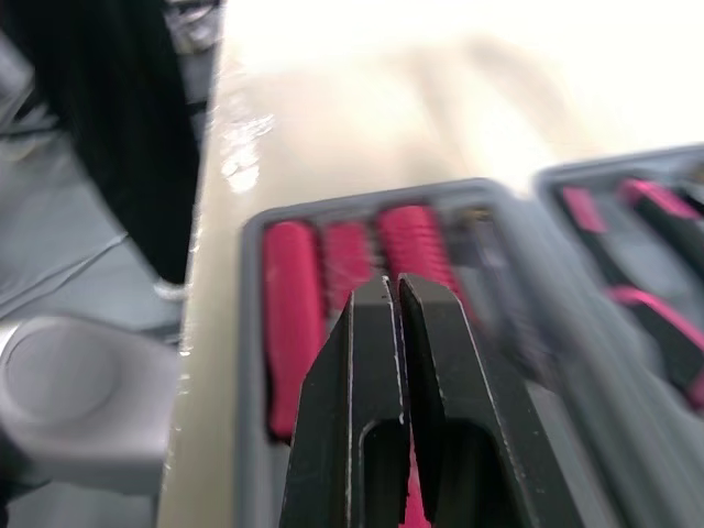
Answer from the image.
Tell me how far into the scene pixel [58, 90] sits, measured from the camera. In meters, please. 0.770 m
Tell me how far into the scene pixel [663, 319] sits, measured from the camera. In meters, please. 0.143 m
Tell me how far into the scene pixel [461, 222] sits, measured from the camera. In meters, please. 0.187 m
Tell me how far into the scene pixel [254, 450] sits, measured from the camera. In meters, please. 0.132 m
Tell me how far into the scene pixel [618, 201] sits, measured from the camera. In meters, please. 0.183 m
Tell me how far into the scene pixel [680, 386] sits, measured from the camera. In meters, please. 0.131 m
